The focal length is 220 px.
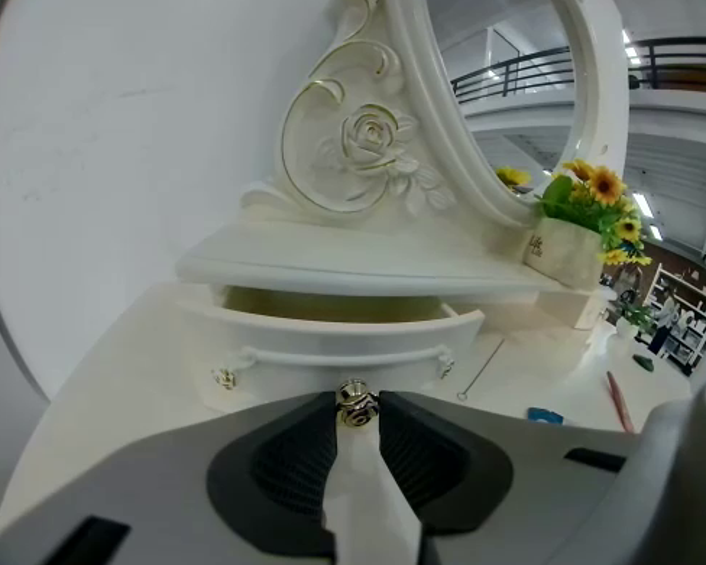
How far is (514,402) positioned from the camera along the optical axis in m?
0.15

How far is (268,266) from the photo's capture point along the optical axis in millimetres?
100

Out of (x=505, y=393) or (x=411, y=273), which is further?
(x=505, y=393)

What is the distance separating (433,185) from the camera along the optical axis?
23.6cm

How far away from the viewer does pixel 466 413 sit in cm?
7.2

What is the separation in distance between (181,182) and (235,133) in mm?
92

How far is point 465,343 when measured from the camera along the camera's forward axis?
126 millimetres

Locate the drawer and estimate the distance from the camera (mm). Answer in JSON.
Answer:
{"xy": [339, 338], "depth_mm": 101}

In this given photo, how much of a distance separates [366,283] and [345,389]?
0.06 metres

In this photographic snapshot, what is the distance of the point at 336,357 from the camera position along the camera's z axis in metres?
0.10

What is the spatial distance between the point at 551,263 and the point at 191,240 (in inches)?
18.04

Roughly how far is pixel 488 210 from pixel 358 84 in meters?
0.22

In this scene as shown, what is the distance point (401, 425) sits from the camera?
8.3cm

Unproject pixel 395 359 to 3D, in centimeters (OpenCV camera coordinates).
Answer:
(2.2, 4.0, 11.0)

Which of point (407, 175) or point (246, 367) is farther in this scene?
point (407, 175)

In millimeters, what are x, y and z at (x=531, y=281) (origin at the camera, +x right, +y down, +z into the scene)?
(189, -2, 192)

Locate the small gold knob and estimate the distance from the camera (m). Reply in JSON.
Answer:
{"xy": [355, 405], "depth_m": 0.104}

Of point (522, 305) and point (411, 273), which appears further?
point (522, 305)

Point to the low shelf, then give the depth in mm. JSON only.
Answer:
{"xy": [366, 269], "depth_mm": 117}

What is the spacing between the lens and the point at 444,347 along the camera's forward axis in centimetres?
11.8
